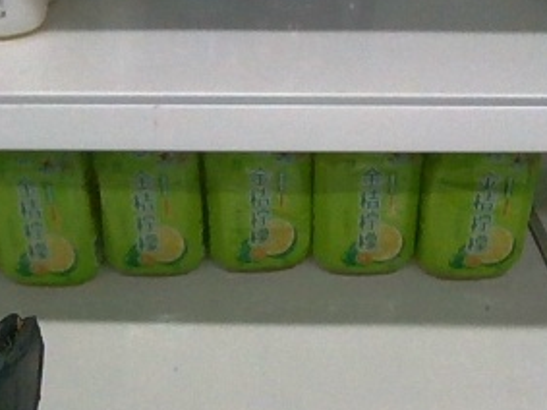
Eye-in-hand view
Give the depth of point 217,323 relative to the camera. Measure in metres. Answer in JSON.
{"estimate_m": 0.680}
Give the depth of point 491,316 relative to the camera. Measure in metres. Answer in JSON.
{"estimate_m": 0.685}
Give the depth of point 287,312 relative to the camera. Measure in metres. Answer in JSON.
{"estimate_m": 0.691}
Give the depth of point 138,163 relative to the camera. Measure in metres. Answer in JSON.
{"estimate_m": 0.654}
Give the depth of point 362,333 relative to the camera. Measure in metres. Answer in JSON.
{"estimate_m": 0.670}
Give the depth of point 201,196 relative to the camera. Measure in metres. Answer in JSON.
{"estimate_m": 0.697}
